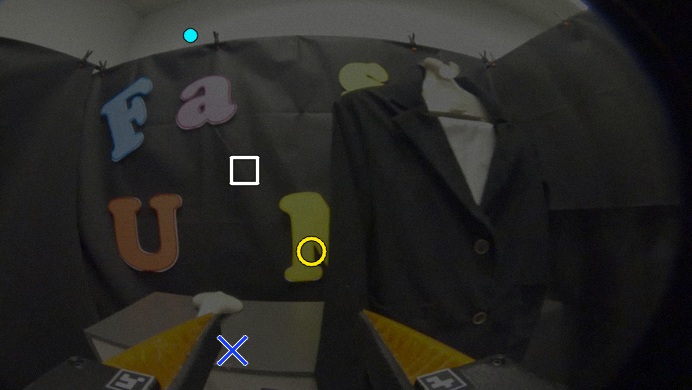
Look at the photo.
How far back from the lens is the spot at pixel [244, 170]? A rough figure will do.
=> 73 cm
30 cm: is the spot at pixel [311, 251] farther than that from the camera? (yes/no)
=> yes
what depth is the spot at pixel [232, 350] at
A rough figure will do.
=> 34 cm
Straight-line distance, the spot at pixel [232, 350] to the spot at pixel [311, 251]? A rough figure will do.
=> 42 cm
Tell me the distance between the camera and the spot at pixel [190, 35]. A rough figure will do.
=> 74 cm
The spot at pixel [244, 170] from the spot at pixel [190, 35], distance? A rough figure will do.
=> 74 cm
